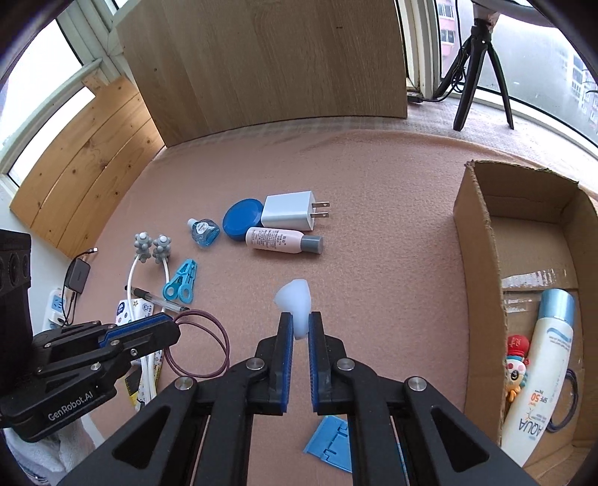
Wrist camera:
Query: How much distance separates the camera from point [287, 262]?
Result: 0.21 meters
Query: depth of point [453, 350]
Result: 0.13 meters
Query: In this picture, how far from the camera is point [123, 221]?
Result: 0.36 meters
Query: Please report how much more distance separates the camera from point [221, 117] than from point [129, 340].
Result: 0.27 meters
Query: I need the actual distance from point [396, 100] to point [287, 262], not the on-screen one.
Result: 0.28 meters
